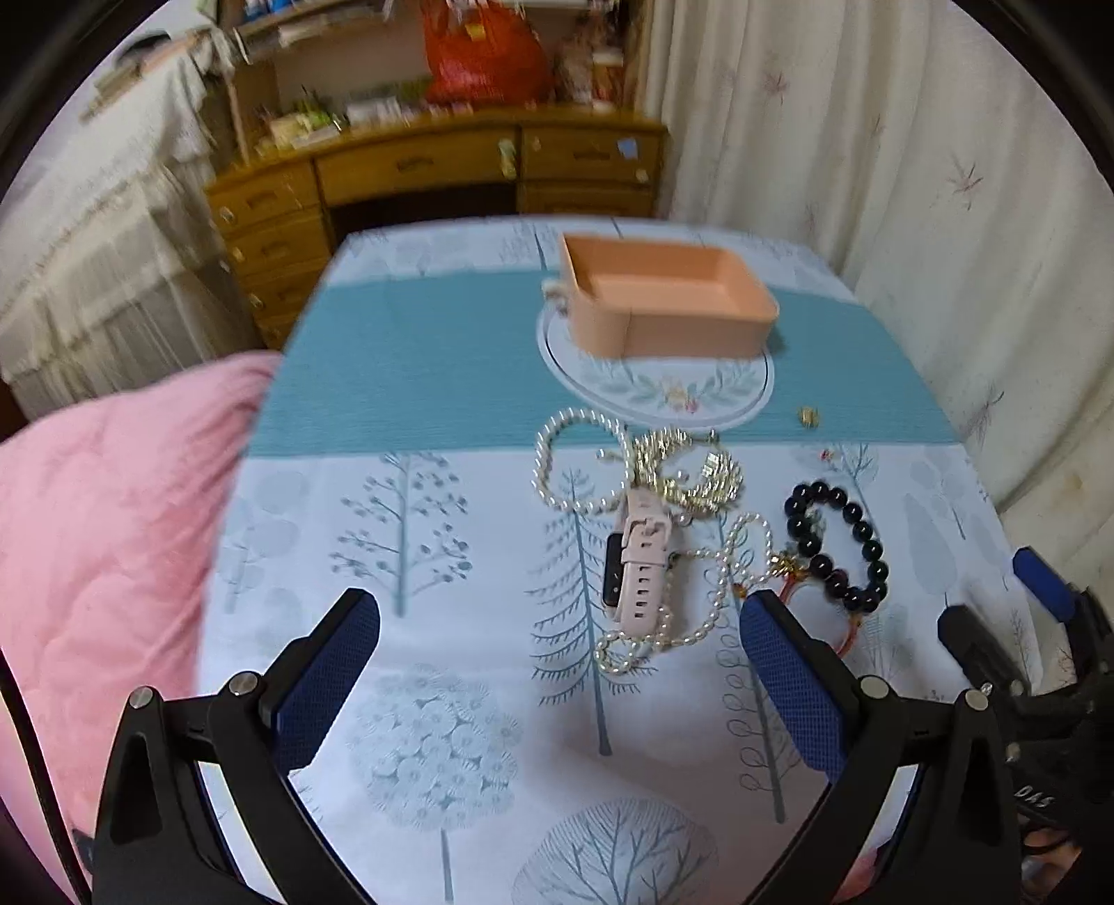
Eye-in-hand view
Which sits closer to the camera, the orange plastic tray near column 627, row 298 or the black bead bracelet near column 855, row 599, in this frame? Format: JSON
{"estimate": "black bead bracelet"}
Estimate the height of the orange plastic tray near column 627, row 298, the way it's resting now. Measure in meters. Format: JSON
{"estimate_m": 0.047}
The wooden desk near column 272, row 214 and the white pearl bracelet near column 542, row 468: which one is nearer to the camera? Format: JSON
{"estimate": "white pearl bracelet"}
